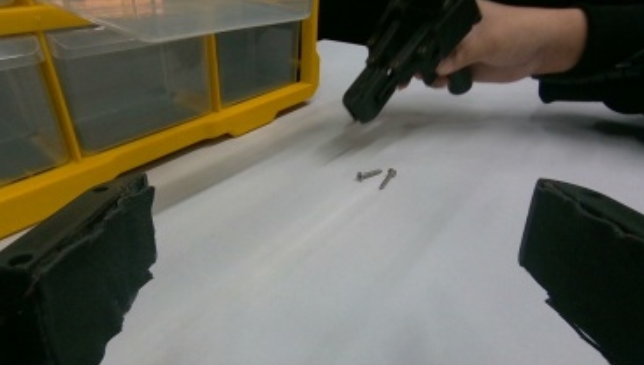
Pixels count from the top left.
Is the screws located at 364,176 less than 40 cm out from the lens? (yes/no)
yes

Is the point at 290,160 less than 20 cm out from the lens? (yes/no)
no

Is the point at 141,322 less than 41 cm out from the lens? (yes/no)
yes

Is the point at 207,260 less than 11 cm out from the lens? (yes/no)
no

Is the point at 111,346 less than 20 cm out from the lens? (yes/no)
yes

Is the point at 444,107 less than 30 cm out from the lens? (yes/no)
no

